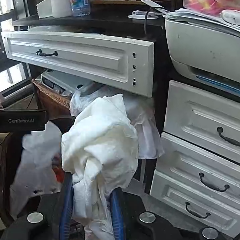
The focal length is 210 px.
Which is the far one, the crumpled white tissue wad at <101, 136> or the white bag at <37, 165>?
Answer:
Looks like the white bag.
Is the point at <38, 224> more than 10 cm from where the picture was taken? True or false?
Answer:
false
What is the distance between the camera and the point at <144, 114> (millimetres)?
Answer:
Maybe 635 mm.
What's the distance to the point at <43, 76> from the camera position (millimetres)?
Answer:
1006 mm or so.
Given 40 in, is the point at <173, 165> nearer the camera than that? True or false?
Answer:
true
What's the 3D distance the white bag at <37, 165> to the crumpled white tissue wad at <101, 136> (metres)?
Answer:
It comes to 0.271 m.
